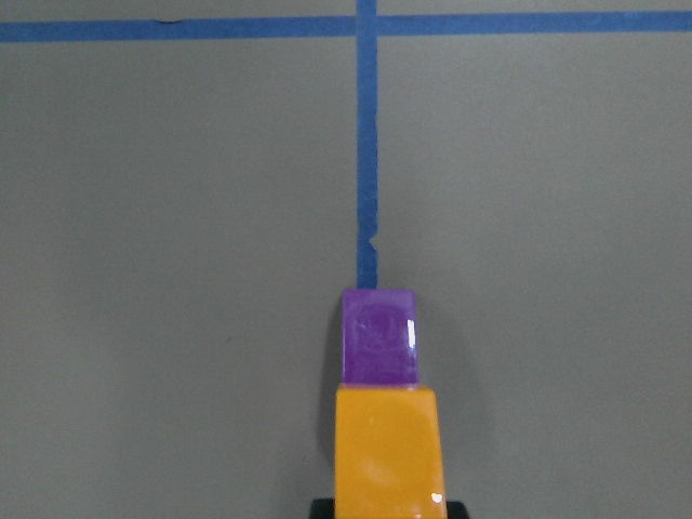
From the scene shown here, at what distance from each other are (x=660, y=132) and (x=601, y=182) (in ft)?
0.120

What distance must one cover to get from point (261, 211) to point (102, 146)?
0.083 meters

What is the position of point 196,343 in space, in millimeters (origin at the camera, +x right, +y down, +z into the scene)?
(-71, 40, 234)

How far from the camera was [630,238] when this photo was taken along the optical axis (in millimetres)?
233

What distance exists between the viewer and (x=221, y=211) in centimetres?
23.7

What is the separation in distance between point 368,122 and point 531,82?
7.9 cm

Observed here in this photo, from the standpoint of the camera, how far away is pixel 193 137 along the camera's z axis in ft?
0.782

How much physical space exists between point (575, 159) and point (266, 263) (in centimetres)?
15.3

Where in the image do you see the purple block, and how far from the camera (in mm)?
(380, 336), 202 mm

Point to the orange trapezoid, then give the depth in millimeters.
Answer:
[386, 450], 150 millimeters

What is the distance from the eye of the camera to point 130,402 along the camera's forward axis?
23.4 cm

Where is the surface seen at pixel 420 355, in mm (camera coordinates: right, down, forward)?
(34, 45, 232)

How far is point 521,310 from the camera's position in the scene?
0.762ft

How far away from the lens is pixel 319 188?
0.775ft

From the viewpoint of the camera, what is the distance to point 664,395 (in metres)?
0.229

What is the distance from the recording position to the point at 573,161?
9.23 inches
